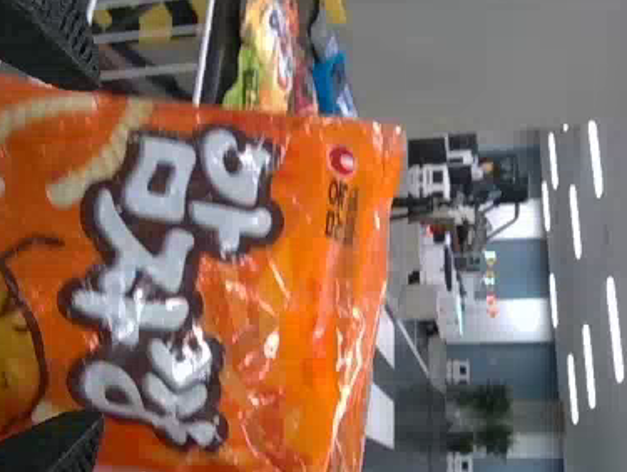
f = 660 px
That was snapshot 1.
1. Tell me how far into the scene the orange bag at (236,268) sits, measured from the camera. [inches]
9.5 inches.
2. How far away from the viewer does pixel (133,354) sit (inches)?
9.1 inches.
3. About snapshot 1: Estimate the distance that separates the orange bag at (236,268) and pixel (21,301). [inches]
2.8 inches.
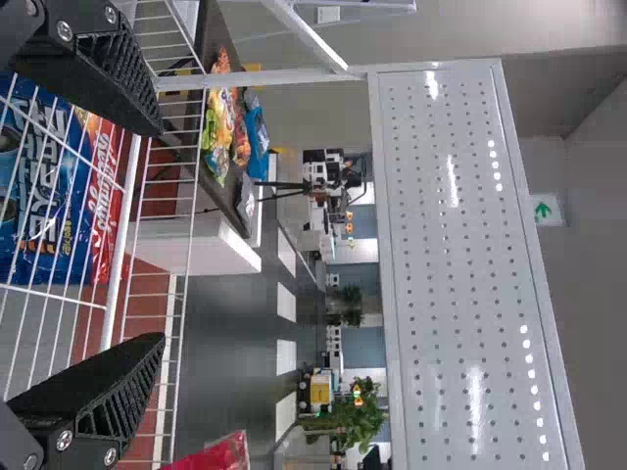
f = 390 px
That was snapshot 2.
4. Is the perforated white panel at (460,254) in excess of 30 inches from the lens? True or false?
False.
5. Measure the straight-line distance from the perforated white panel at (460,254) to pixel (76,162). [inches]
18.7 inches.
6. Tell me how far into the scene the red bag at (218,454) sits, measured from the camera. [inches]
15.7 inches.
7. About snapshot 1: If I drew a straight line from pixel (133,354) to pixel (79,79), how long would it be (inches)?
4.3 inches.
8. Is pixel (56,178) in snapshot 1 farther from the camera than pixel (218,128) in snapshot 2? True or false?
False.
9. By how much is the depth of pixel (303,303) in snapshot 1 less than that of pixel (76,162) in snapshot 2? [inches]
8.5 inches.
